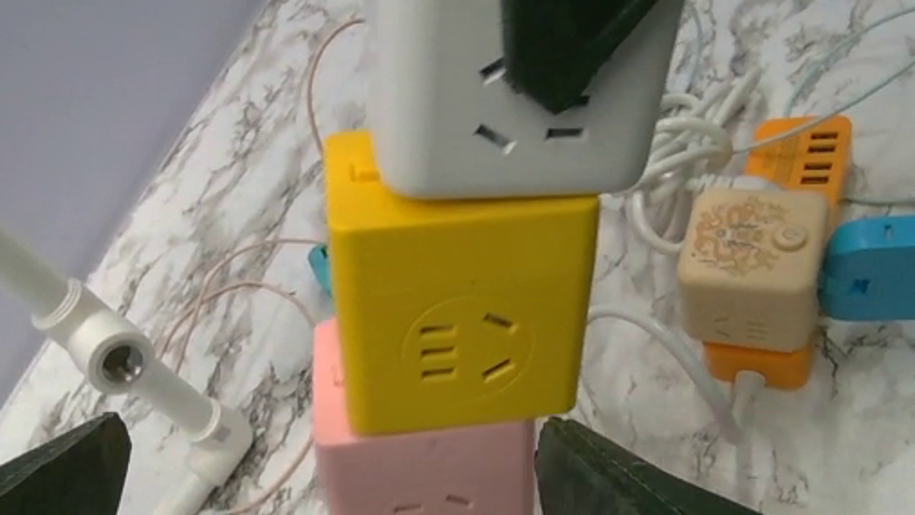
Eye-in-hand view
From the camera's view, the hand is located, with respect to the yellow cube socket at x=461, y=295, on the left.
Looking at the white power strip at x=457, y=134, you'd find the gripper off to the left in this shot.
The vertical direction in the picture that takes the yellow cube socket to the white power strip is up.
